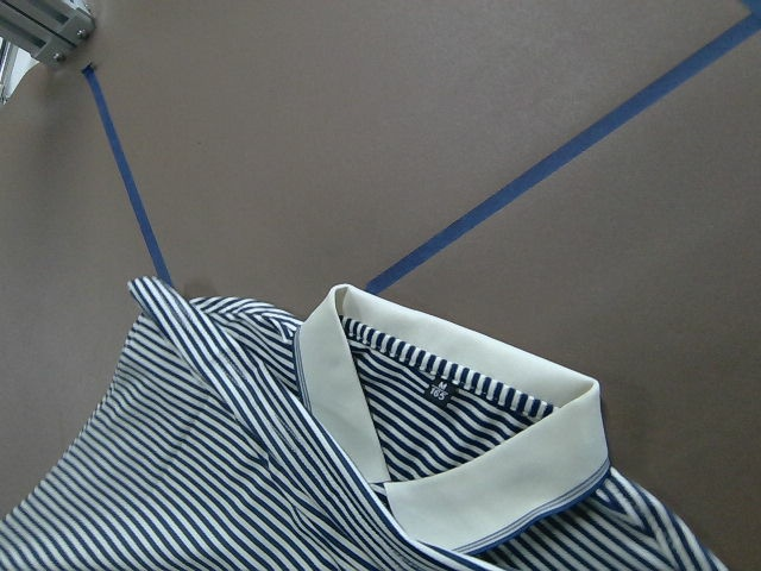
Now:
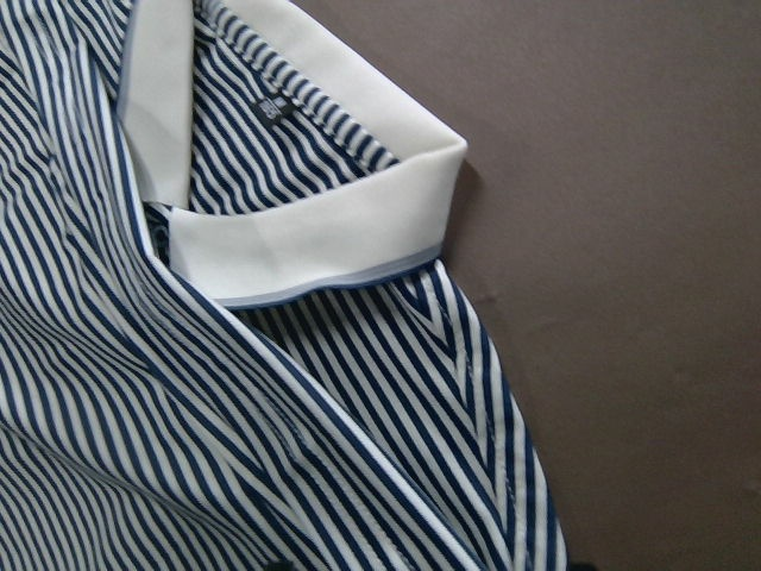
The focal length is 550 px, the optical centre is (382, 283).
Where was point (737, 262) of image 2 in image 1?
out of view
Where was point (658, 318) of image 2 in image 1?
out of view
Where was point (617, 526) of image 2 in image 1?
out of view
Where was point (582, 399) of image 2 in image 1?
out of view
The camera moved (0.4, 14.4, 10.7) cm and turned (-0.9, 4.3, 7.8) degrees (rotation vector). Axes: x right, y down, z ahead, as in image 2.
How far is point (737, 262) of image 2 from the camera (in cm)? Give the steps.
Same point in image 1: out of view, so can't triangulate
Estimated depth ≈ 16.1 cm
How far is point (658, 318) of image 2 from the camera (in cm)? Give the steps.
Same point in image 1: out of view, so can't triangulate
Estimated depth ≈ 16.7 cm
